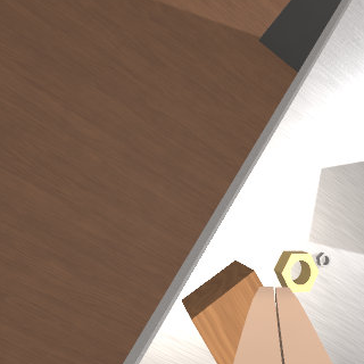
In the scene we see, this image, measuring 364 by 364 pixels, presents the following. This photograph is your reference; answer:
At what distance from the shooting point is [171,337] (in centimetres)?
21.4

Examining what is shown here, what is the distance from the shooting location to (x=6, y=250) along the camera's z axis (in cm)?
103.3

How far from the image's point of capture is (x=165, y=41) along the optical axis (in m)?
1.123

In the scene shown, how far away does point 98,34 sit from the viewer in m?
1.093

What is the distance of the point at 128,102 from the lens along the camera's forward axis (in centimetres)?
109.6

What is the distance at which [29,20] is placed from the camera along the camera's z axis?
1066 mm

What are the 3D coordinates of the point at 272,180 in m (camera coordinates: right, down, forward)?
(0.070, -0.002, 0.229)

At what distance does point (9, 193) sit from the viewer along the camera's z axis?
1040 millimetres

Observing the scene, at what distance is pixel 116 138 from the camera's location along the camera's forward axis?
3.561 feet

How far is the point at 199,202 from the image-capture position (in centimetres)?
111.3
